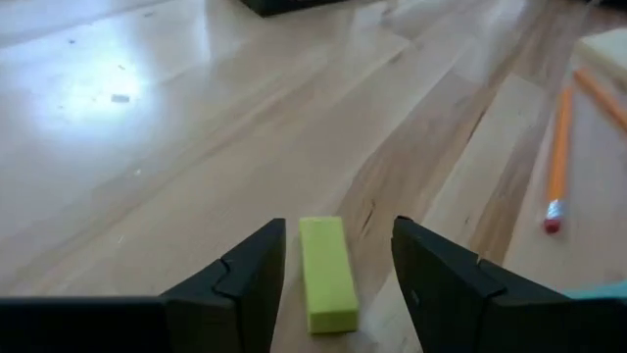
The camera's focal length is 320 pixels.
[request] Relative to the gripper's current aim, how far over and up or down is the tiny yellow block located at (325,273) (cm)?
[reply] Left by 0.6 cm, down by 3.1 cm.
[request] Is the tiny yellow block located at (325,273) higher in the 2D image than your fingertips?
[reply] No.
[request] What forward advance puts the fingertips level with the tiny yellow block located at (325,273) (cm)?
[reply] Roughly 2.1 cm.
